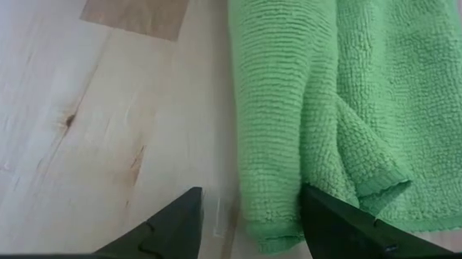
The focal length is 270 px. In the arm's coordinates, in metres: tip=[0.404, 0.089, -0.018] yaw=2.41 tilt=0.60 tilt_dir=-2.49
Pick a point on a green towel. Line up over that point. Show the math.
Green towel: pixel (364, 101)
Going straight down, the gripper lands at: (251, 195)
Gap right in the picture ≈ 0.045 m
Gap up in the picture ≈ 0.038 m
Picture right, in the arm's axes = (cos(yaw), sin(yaw)) = (cos(2.41), sin(2.41)) = (-0.744, 0.668)
Picture up, in the arm's axes = (-sin(yaw), cos(yaw)) = (-0.668, -0.744)
Move = gap right * picture right + gap up * picture up = 0.045 * (-0.744, 0.668) + 0.038 * (-0.668, -0.744) = (-0.059, 0.002) m
Goal = tip + move = (0.404, 0.089) + (-0.059, 0.002) = (0.345, 0.091) m
Length of the move = sqrt((-0.059)^2 + 0.002^2) = 0.059 m
Lined up before the move (within 0.02 m)? 0.059 >= 0.02, so no
